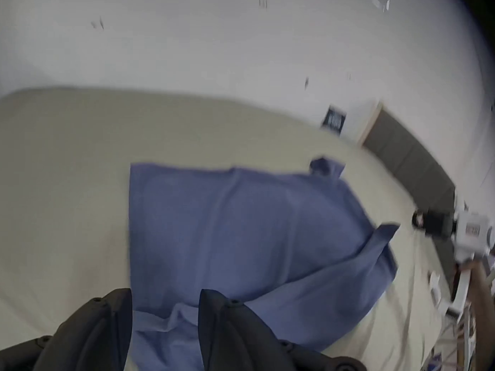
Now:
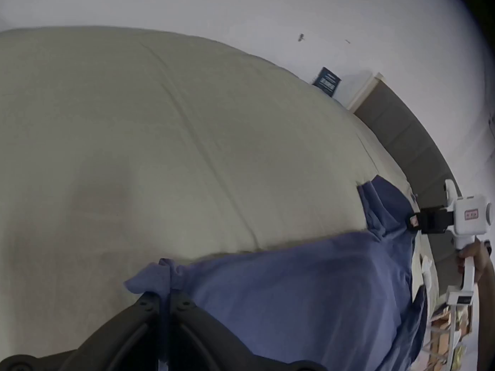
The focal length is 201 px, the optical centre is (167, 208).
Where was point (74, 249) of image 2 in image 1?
[167, 283]
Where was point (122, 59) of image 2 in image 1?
[170, 136]
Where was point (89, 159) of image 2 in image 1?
[167, 226]
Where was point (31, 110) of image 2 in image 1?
[114, 184]
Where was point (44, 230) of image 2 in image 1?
[146, 272]
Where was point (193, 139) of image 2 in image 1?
[230, 209]
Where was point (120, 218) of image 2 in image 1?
[192, 264]
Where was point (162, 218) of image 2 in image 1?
[216, 263]
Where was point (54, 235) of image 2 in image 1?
[154, 275]
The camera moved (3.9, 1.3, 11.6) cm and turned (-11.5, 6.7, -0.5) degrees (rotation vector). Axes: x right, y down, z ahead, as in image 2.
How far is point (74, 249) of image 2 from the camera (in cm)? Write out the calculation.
In image 1: (167, 283)
Lens distortion: too large to triangulate
Depth by eye ≈ 13.5 cm
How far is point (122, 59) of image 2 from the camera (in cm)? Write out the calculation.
In image 1: (170, 136)
Lens distortion: too large to triangulate
Depth by eye ≈ 29.6 cm
